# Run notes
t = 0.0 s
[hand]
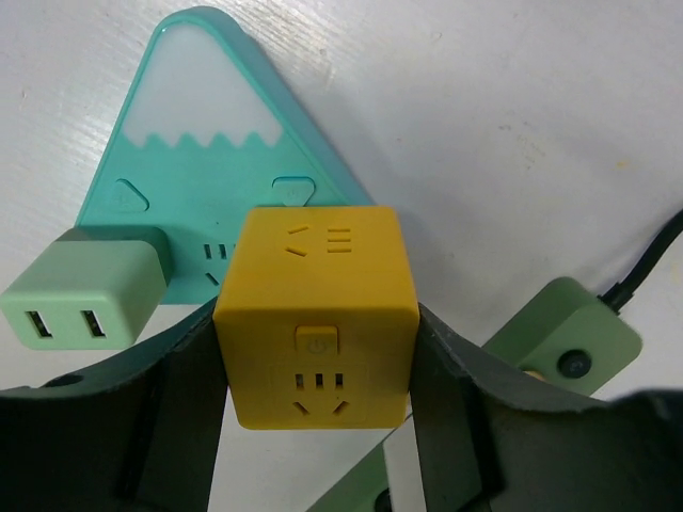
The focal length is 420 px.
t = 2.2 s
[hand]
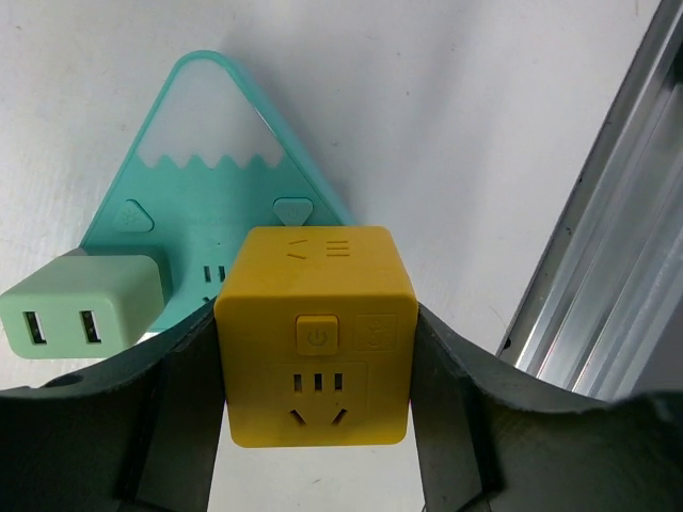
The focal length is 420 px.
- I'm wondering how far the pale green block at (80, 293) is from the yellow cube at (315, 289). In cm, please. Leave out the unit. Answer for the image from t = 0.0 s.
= 7.9
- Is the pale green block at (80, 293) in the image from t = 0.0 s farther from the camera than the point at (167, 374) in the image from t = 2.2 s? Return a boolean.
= true
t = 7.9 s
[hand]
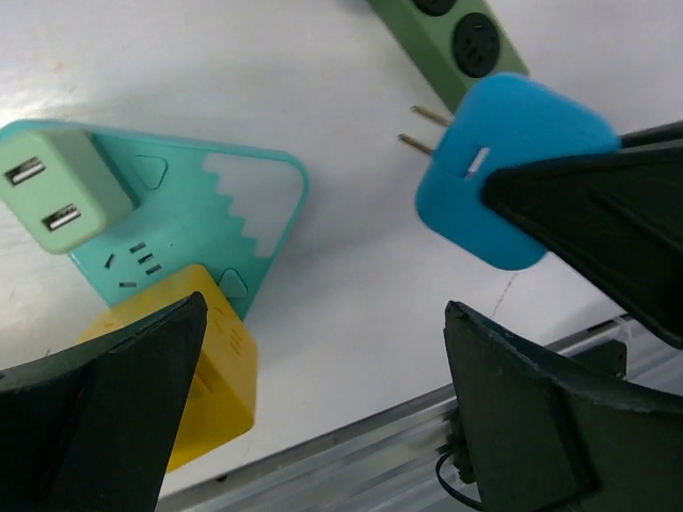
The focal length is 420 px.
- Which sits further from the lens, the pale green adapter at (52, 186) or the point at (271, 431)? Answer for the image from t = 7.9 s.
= point at (271, 431)
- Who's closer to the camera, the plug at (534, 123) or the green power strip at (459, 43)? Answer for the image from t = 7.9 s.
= plug
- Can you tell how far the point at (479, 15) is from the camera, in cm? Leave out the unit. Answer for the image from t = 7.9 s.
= 24.7
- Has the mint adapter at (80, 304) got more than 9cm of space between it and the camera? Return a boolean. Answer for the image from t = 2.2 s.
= true
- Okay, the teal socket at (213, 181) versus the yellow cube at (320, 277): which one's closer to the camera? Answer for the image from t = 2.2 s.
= yellow cube
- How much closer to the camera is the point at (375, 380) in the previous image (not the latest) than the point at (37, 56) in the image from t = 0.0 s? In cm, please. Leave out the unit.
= 5.5
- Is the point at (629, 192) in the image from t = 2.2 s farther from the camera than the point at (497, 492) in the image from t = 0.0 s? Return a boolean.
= true
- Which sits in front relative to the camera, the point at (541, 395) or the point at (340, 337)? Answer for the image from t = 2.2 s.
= point at (541, 395)
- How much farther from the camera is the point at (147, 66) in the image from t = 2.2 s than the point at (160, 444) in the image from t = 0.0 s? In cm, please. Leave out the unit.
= 10.8
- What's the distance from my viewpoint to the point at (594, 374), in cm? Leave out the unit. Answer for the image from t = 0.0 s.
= 20.7
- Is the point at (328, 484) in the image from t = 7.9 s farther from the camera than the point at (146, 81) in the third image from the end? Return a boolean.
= true
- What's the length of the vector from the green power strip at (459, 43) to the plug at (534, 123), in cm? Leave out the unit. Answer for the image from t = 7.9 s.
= 13.2
